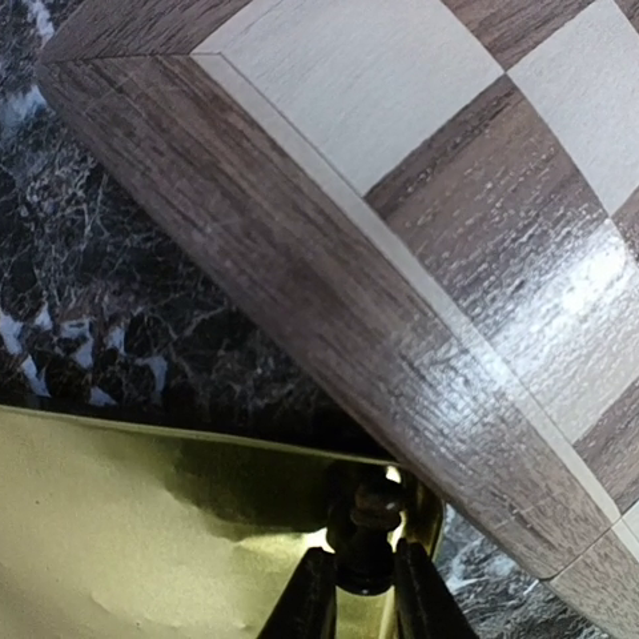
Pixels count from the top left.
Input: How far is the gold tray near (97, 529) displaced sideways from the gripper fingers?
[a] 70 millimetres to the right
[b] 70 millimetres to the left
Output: b
